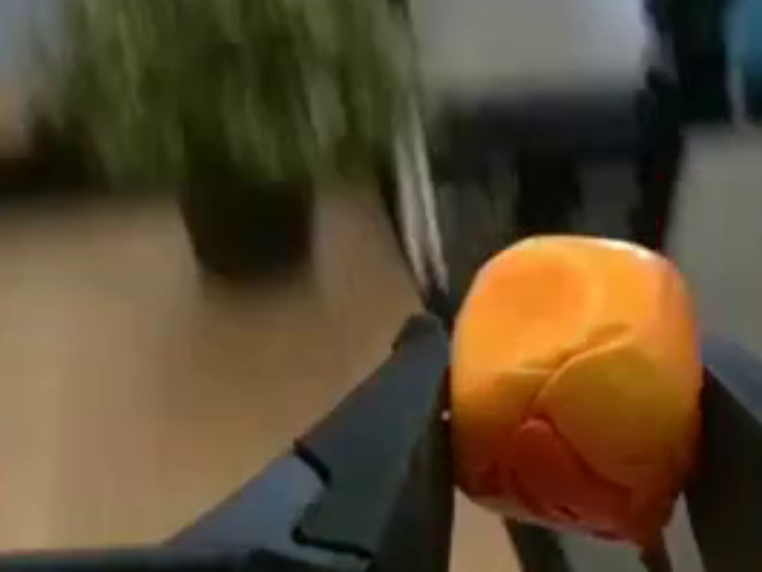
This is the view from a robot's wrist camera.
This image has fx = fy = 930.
Query: will need to grip the small orange fruit at x=576, y=389, how wide is it
Result: 2.4 cm.
